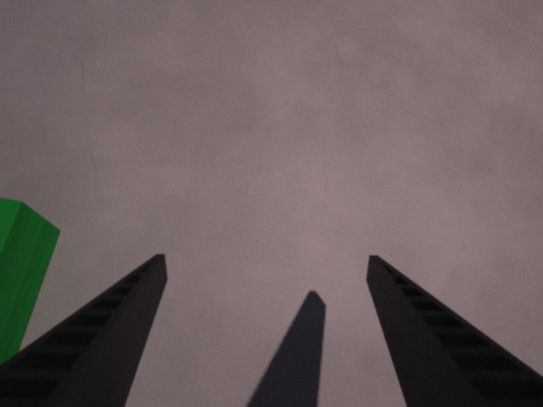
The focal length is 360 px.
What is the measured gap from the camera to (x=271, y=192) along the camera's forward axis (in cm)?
19.4

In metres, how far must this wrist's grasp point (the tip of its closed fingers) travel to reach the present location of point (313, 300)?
0.04

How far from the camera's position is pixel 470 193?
214 mm

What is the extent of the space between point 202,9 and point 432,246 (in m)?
0.20

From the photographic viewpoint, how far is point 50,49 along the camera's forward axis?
20.2cm

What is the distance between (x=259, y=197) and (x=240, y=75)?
0.08 m

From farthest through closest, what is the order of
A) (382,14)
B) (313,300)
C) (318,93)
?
(382,14)
(318,93)
(313,300)

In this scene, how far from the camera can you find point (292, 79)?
0.22m

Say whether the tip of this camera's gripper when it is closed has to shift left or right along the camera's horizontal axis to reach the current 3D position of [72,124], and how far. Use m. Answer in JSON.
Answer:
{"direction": "left", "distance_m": 0.101}

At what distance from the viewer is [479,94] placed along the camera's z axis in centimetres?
24.3

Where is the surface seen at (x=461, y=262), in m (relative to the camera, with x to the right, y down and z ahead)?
(0.103, 0.032, 0.197)

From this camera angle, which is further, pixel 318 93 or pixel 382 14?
pixel 382 14

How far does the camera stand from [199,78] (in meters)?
0.21

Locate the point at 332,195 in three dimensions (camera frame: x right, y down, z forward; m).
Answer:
(0.033, -0.004, 0.199)

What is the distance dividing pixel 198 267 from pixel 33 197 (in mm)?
85

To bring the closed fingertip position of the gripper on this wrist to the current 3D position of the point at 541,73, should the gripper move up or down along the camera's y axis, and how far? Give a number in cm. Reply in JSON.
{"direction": "up", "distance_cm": 12.0}

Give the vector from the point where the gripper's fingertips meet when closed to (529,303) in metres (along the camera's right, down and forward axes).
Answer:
(0.140, 0.027, 0.043)

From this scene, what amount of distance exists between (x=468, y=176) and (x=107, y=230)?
0.20 metres

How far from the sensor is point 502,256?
0.666ft

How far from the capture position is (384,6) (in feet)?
0.85

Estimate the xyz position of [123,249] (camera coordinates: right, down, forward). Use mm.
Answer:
(-70, 22, 171)

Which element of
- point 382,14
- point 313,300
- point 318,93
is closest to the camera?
point 313,300

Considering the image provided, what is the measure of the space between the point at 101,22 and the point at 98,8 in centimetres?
1.1

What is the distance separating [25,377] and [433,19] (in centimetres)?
30.1

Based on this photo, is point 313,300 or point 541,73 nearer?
point 313,300

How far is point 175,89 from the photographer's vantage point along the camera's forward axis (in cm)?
20.6
